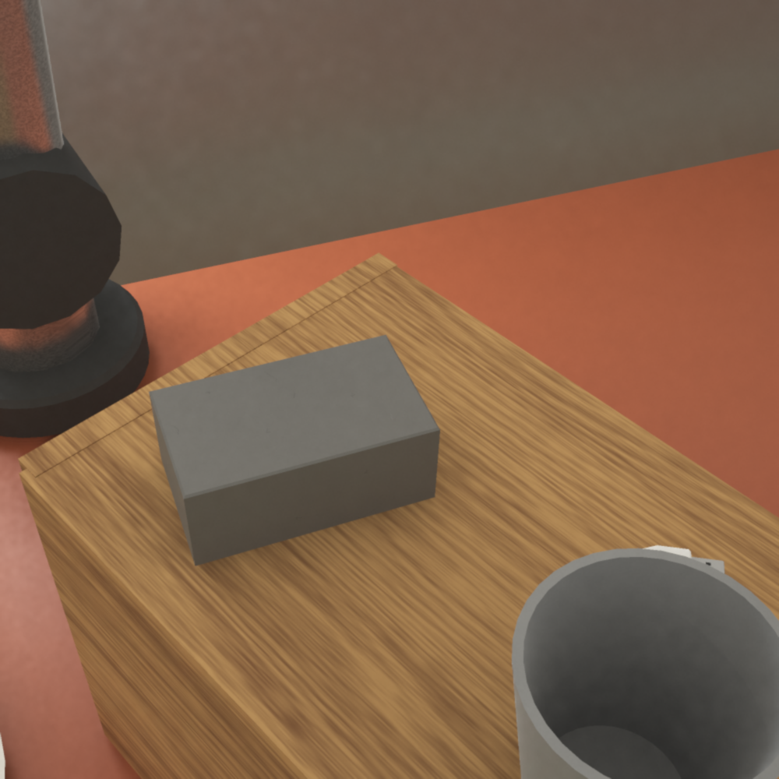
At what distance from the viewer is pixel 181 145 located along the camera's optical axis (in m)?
0.921

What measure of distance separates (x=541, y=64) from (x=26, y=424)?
57.1cm

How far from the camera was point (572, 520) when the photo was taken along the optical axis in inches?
16.35

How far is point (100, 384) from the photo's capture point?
713mm

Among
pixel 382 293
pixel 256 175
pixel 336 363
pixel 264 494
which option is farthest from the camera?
pixel 256 175

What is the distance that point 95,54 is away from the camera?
842 millimetres

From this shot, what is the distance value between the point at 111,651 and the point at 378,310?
18.9cm

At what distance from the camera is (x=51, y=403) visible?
699 mm

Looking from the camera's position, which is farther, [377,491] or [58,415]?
[58,415]

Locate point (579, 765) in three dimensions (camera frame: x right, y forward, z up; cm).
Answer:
(4.5, 26.2, -9.0)

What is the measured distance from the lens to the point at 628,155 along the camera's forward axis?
1112 millimetres

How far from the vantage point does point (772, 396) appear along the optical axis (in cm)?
76.3

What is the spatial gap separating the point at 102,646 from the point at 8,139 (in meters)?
0.295

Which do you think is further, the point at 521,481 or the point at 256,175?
the point at 256,175

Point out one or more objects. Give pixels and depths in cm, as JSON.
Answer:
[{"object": "box", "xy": [294, 446], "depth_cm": 38.6}]

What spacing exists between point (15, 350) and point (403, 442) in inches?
15.64

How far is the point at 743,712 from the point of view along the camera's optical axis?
0.305 meters

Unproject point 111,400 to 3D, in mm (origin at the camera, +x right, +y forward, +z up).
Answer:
(-185, 728, -7)
